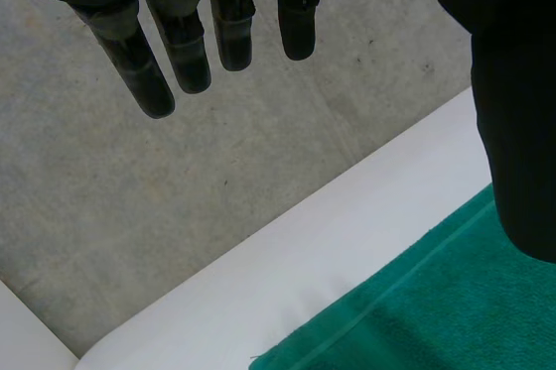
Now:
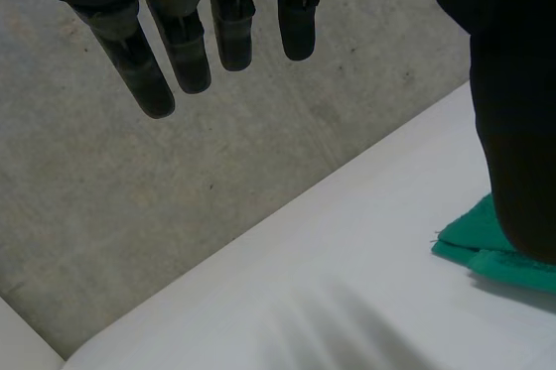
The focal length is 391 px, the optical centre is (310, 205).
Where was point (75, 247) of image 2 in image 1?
[89, 244]
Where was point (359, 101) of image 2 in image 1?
[377, 94]
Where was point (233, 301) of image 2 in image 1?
[250, 299]
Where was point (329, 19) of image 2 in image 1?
[346, 9]
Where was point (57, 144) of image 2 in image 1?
[70, 139]
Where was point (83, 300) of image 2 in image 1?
[97, 297]
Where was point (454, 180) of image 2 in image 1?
[481, 174]
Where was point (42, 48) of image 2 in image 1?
[55, 41]
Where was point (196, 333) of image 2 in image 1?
[212, 333]
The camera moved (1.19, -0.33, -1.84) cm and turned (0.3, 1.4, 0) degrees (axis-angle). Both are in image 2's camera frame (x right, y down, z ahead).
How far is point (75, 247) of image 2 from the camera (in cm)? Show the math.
In image 1: (89, 244)
Lens distortion: small
Without the rotation = (89, 244) rotated by (-0.3, -1.4, 0) degrees = (76, 247)
Parallax in x = 76 − 75 = 1 px, too small to triangulate
Depth by eye ≈ 62.0 cm
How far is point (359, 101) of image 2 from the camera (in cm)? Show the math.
In image 1: (377, 94)
Lens distortion: small
Without the rotation = (377, 94) rotated by (-0.3, -1.4, 0) degrees = (367, 97)
Parallax in x = 367 − 359 = 8 px, too small to triangulate
Depth by eye ≈ 71.9 cm
